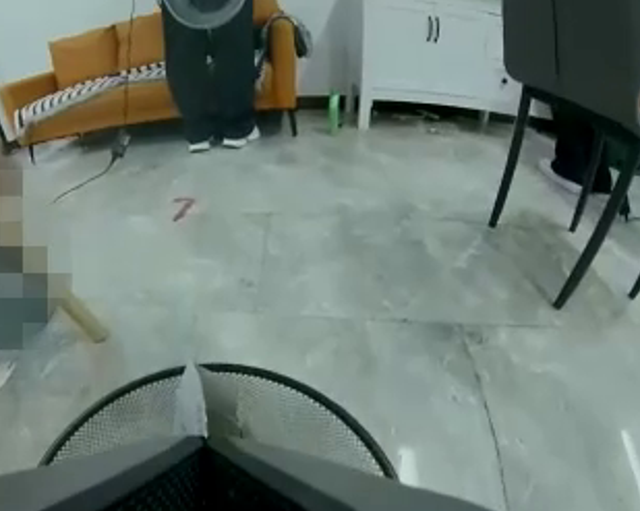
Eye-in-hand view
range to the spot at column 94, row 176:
45.0 inches
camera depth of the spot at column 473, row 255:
32.2 inches
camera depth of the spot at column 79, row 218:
33.5 inches
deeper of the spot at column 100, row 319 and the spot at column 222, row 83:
The spot at column 222, row 83
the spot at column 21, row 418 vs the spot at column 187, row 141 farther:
The spot at column 187, row 141
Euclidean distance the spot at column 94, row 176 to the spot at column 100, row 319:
37.9 inches
